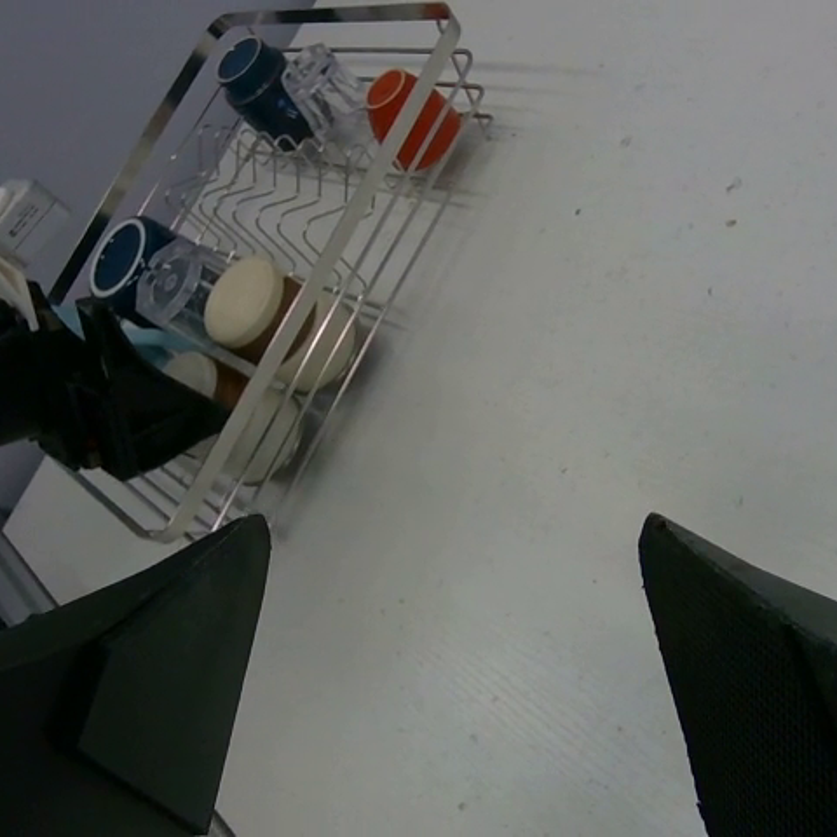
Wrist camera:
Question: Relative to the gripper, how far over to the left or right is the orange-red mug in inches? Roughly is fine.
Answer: 2 left

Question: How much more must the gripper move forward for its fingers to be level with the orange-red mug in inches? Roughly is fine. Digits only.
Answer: 17

